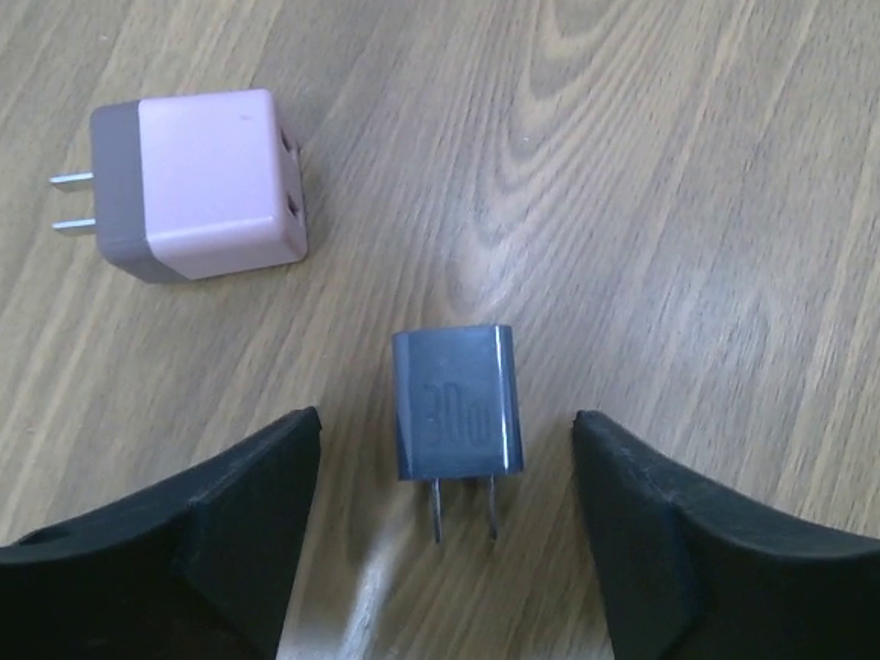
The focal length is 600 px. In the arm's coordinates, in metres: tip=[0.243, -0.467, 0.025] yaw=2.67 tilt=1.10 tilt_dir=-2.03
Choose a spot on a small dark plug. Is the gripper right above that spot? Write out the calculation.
Small dark plug: pixel (455, 401)
Where the gripper would land: (446, 420)
Offset right in the picture ~ 0.004 m
Offset up in the picture ~ 0.002 m
Picture right, in the arm's axes = (cos(yaw), sin(yaw)) = (cos(2.67), sin(2.67)) = (-0.891, 0.454)
Picture up, in the arm's axes = (-sin(yaw), cos(yaw)) = (-0.454, -0.891)
Move = offset right * picture right + offset up * picture up = 0.004 * (-0.891, 0.454) + 0.002 * (-0.454, -0.891) = (-0.004, 0.000) m
New position = tip + move = (0.243, -0.467) + (-0.004, 0.000) = (0.239, -0.467) m
Distance to move = sqrt((-0.004)**2 + 0.000**2) = 0.004 m
Lined up (within 0.02 m)? 0.004 < 0.02, so yes
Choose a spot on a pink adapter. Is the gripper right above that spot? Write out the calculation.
Pink adapter: pixel (207, 181)
Where the gripper would land: (446, 420)
Offset right in the picture ~ -0.055 m
Offset up in the picture ~ 0.054 m
Picture right, in the arm's axes = (cos(yaw), sin(yaw)) = (cos(2.67), sin(2.67)) = (-0.891, 0.454)
Picture up, in the arm's axes = (-sin(yaw), cos(yaw)) = (-0.454, -0.891)
Move = offset right * picture right + offset up * picture up = -0.055 * (-0.891, 0.454) + 0.054 * (-0.454, -0.891) = (0.024, -0.073) m
New position = tip + move = (0.243, -0.467) + (0.024, -0.073) = (0.267, -0.540) m
Distance to move = sqrt(0.024**2 + (-0.073)**2) = 0.077 m
Lined up (within 0.02 m)? 0.077 >= 0.02, so no
